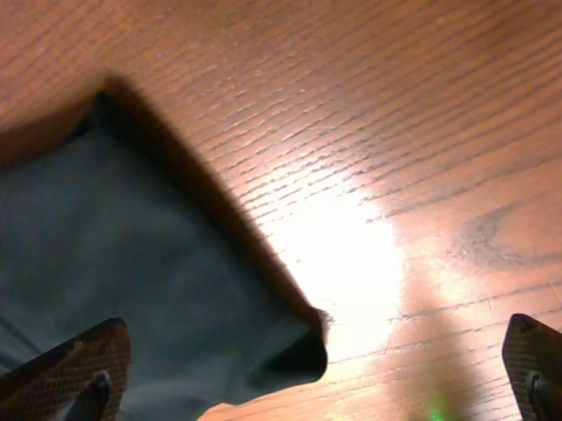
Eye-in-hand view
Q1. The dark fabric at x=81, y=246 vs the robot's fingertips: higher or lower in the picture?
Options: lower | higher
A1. higher

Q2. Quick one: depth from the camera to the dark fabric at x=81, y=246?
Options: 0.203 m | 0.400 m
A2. 0.203 m

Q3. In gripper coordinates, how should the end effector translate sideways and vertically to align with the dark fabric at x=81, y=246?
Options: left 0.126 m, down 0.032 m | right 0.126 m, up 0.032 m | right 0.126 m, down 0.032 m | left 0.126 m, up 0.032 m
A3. left 0.126 m, down 0.032 m

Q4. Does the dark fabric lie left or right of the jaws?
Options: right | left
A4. left

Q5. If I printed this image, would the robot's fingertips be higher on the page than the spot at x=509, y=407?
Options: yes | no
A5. yes

